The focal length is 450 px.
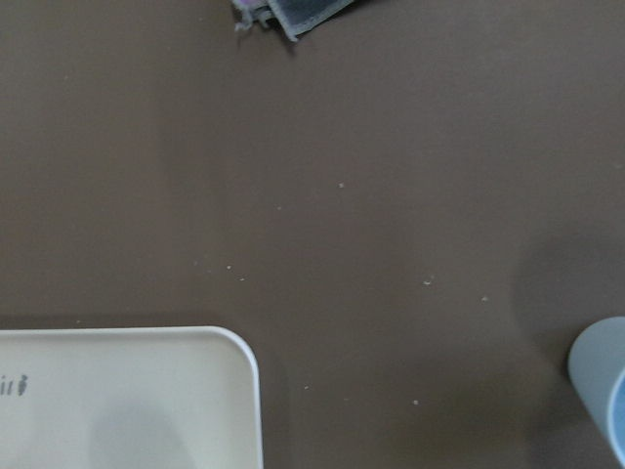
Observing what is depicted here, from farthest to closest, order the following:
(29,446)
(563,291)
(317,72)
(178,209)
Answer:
(29,446) → (178,209) → (317,72) → (563,291)

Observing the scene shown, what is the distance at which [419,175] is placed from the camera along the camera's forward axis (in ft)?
0.95

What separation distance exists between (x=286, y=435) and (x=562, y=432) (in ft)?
0.57

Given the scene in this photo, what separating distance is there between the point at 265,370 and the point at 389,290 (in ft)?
0.34

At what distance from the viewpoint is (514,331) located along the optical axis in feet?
0.92

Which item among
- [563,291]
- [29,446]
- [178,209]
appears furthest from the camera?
[29,446]

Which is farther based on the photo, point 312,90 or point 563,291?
point 312,90

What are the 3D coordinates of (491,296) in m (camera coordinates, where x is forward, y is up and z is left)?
(0.281, -0.040, -0.111)

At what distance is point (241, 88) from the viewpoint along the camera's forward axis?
311mm

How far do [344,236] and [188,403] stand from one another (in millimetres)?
162

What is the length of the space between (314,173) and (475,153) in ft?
0.34

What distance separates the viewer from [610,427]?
19.5 centimetres

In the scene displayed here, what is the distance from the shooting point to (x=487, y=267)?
0.28 meters

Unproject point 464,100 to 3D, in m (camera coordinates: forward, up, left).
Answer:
(0.282, 0.083, -0.094)

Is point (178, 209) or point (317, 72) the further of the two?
point (178, 209)

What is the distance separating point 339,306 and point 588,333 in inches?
5.82

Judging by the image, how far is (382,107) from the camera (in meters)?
0.29

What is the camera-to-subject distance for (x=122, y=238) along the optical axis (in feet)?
1.09

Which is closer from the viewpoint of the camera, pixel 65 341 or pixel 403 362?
pixel 403 362

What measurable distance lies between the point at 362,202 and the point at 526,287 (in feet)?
0.37

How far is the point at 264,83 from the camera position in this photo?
308 millimetres

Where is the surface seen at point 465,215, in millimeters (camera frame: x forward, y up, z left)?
(284, 11, -95)

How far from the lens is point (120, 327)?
333mm
